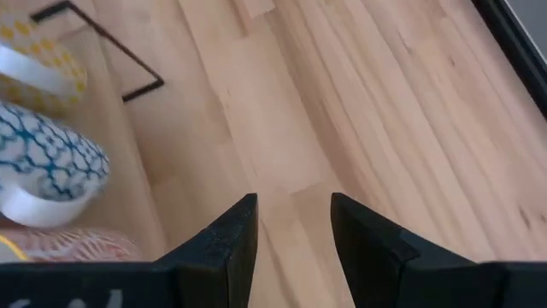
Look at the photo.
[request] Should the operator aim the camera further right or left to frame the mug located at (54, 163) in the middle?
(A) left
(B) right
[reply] (A) left
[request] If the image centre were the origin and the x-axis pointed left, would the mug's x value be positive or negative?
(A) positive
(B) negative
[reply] (A) positive
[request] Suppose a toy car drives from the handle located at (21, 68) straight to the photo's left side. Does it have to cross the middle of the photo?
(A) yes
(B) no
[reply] (B) no
